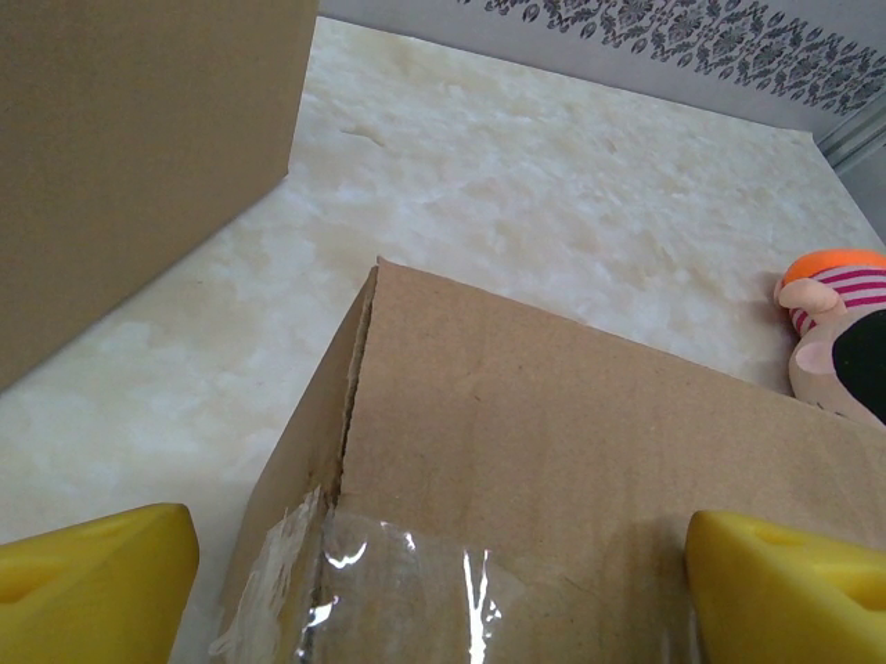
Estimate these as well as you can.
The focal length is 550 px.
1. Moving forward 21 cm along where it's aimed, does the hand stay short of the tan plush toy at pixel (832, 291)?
Yes
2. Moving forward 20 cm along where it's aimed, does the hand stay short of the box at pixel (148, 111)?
No
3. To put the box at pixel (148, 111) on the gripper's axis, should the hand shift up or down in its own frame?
up
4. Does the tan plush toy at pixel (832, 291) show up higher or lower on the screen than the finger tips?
Higher
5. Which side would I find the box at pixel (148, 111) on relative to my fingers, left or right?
left
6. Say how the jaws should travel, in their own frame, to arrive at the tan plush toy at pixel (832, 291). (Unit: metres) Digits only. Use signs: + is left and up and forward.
-0.285, -0.069, 0.297
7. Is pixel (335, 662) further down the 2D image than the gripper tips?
Yes
